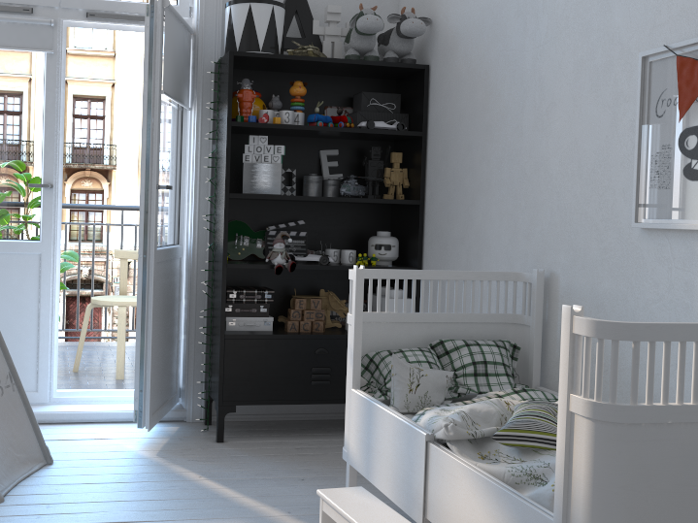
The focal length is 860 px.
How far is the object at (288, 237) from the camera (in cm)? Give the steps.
Edges: (264, 240), (306, 240)
Physical size: about 19.3 cm
Size in pixels = 306 - 264 = 42 px
Depth = focal length * physical size / size in pixels = 860 * 19.3 / 42 = 395.2 cm
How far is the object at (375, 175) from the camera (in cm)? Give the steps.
Edges: (374, 146), (374, 198)
Physical size: about 24.3 cm
Size in pixels = 198 - 146 = 52 px
Depth = focal length * physical size / size in pixels = 860 * 24.3 / 52 = 401.9 cm
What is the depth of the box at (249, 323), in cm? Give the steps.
Edges: (226, 323), (273, 323)
Physical size: about 21.1 cm
Size in pixels = 273 - 226 = 47 px
Depth = focal length * physical size / size in pixels = 860 * 21.1 / 47 = 386.1 cm
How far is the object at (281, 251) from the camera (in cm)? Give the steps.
Edges: (276, 236), (292, 272)
Physical size: about 17.2 cm
Size in pixels = sqrt((292 - 276)^2 + (272 - 236)^2) = 39 px
Depth = focal length * physical size / size in pixels = 860 * 17.2 / 39 = 379.3 cm
